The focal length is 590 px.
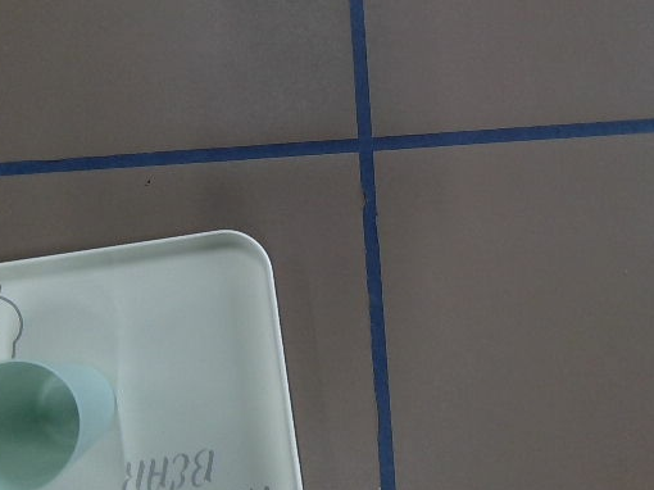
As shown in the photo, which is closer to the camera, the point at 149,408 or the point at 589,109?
the point at 149,408

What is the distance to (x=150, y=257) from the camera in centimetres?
41.8

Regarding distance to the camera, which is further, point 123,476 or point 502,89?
point 502,89

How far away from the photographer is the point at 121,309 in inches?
16.33

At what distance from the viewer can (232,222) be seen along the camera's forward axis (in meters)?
0.42

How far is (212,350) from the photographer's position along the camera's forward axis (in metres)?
0.41

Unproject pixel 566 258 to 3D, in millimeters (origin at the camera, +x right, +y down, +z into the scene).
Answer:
(168, 10, 422)

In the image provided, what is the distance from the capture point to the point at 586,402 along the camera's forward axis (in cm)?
41.0

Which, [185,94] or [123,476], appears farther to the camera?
[185,94]

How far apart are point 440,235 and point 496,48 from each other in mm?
145

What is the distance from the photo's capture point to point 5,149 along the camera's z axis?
0.43m

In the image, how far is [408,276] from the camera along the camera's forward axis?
42.0cm

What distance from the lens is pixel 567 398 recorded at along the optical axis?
0.41m

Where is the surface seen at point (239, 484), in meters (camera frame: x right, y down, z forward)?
(-0.060, 0.163, 0.401)

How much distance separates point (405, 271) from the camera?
420 millimetres

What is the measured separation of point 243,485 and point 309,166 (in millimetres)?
227

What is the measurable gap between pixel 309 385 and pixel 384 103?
209 mm

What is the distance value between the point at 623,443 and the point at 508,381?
0.09m

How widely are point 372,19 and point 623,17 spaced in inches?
7.24

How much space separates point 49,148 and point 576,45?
39.2 cm

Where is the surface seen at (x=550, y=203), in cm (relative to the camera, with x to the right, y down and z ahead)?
(15.9, -3.0, 42.6)
